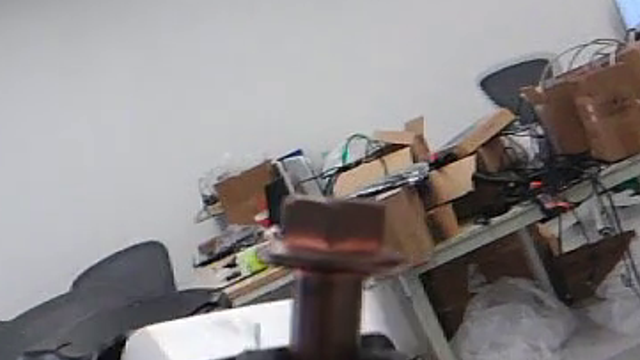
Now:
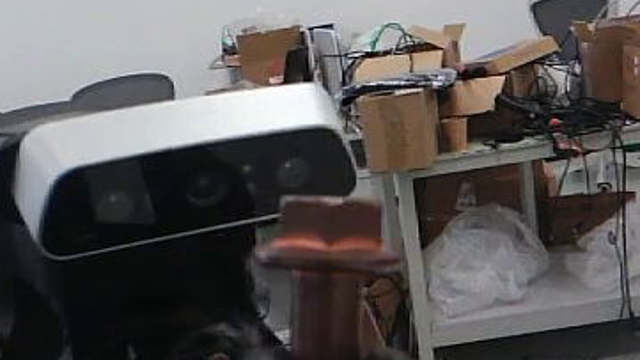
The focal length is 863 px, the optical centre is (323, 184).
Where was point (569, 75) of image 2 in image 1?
[534, 138]
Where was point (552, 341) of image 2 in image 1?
out of view
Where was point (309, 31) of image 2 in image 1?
[280, 162]
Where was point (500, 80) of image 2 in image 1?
[472, 160]
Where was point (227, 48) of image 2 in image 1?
[208, 199]
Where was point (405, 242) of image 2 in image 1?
[429, 337]
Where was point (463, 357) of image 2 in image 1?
out of view
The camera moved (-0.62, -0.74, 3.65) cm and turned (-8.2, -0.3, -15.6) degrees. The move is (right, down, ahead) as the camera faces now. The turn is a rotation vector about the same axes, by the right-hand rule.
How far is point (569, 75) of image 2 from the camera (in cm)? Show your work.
Same point in image 1: (534, 138)
Lens distortion: small
Corrected for the turn = (534, 138) rotated by (8.2, 0.3, 15.6) degrees = (563, 74)
Disparity in x = 563 - 569 = -6 px, too small to triangulate
Depth ≈ 256.3 cm
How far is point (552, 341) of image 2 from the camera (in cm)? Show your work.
Same point in image 1: out of view, so can't triangulate
Depth ≈ 263.6 cm
